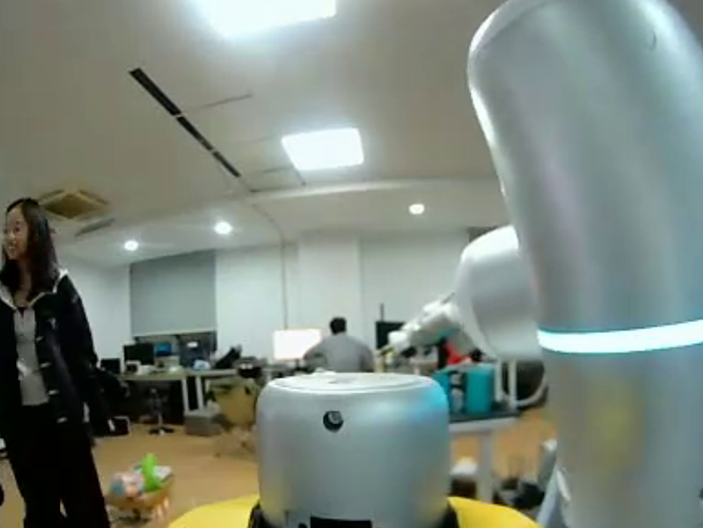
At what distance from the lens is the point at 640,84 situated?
71 mm

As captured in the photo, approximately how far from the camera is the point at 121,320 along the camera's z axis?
4986mm

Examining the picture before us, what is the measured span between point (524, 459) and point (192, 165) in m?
3.709

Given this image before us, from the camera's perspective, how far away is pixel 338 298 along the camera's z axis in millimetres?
4773

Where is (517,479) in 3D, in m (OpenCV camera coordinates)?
(1.002, 1.248, 1.890)

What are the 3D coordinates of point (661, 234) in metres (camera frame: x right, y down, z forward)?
(0.073, -0.011, 0.070)

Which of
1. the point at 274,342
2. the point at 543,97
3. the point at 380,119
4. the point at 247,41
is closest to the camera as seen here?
the point at 543,97

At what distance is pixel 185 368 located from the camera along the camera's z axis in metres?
4.556

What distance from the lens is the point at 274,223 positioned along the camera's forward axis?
15.403 feet

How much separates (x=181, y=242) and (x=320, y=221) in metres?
1.881

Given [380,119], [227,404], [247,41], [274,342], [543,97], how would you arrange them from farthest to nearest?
[274,342]
[227,404]
[380,119]
[247,41]
[543,97]

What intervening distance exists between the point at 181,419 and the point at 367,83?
14.413 feet

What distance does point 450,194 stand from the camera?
4.076 metres

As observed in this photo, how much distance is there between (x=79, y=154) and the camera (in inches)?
96.75

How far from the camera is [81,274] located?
4469 millimetres

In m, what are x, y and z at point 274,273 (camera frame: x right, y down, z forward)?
(-0.988, 0.104, 4.953)

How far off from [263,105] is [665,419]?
8.961ft

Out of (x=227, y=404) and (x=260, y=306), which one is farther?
(x=260, y=306)

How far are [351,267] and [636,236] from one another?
187.30 inches

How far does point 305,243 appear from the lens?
16.162ft

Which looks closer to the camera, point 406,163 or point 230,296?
point 406,163

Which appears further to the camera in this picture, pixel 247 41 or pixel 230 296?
pixel 230 296

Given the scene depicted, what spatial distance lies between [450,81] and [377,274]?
289.1cm
